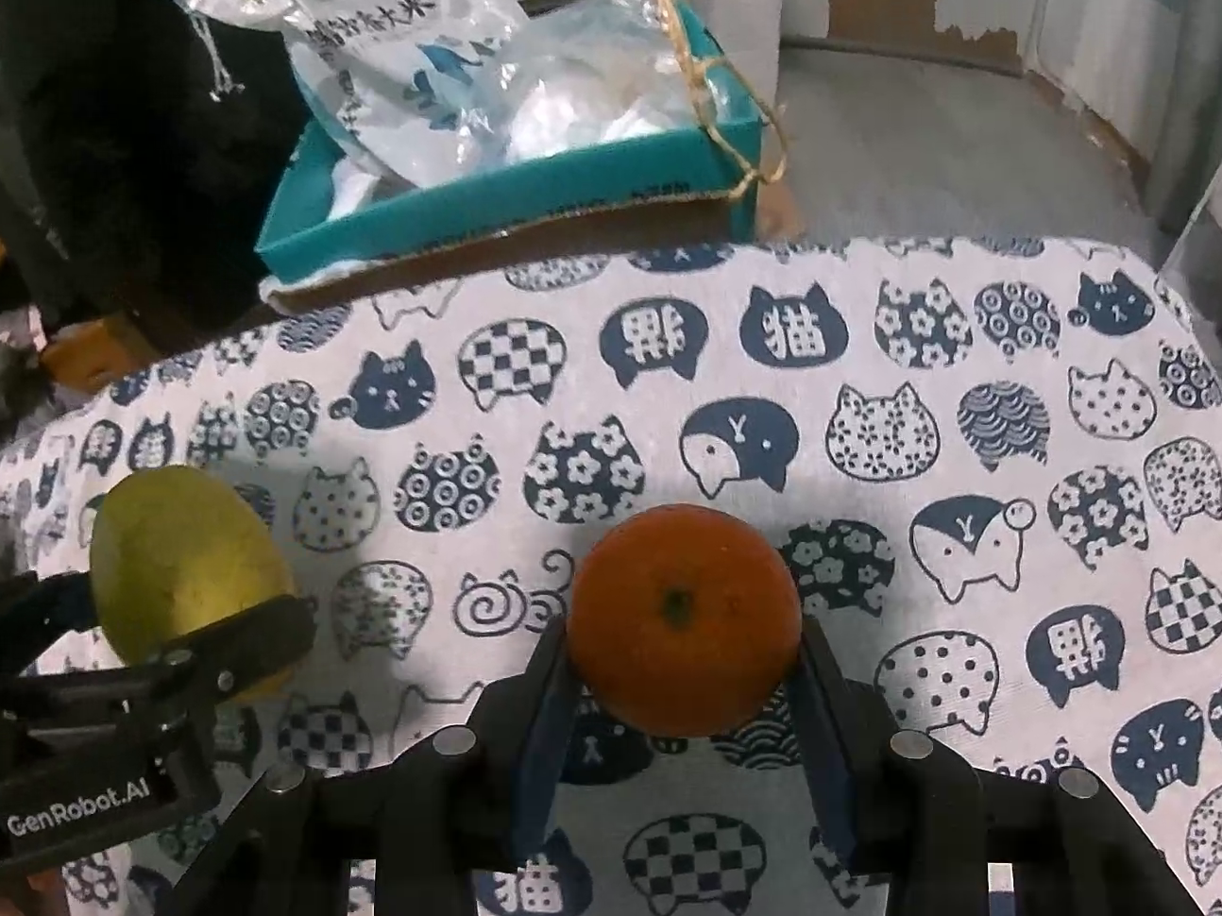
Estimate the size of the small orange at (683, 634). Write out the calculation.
True size ~ 4.1 cm
Edges: (683, 504), (683, 736)
Apparent size = 736 - 504 = 232 px
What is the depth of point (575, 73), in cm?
31.1
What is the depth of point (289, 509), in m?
0.195
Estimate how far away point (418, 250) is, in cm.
33.2
